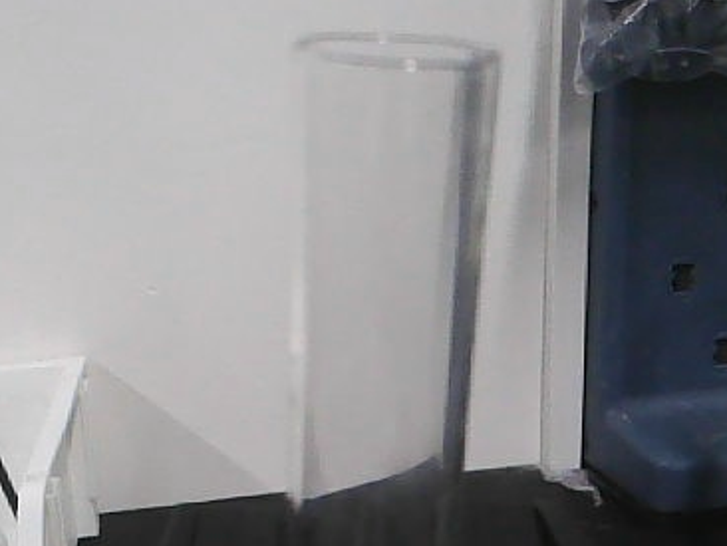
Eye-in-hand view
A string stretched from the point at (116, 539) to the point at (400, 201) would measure 58.7 centimeters.
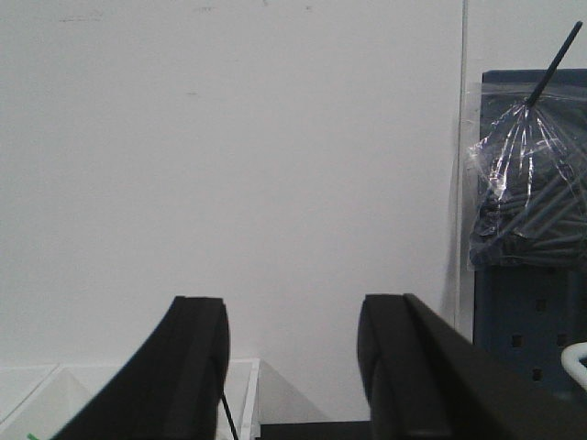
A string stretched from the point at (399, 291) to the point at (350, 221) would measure 13.6 centimeters.
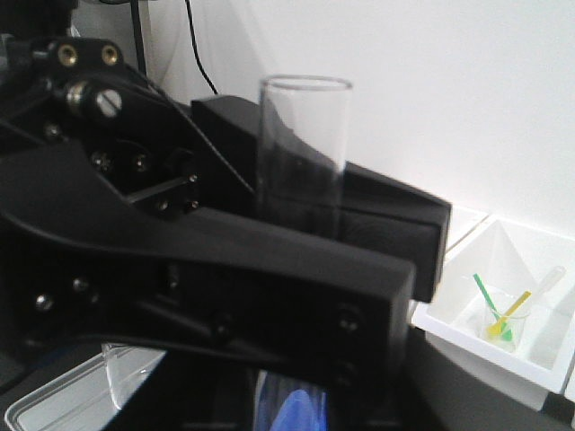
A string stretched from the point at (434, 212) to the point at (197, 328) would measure 7.2 centimeters.
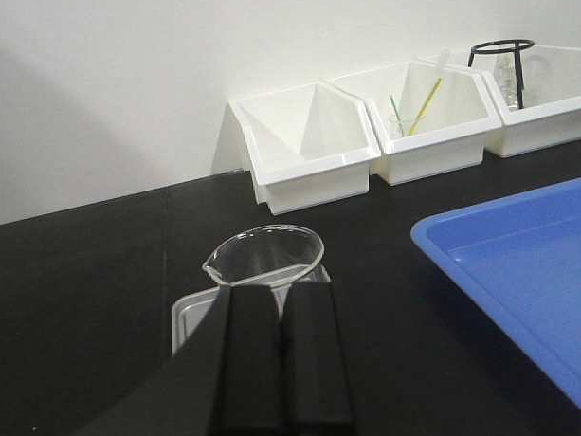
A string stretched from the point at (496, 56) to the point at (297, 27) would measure 28.7 centimeters.
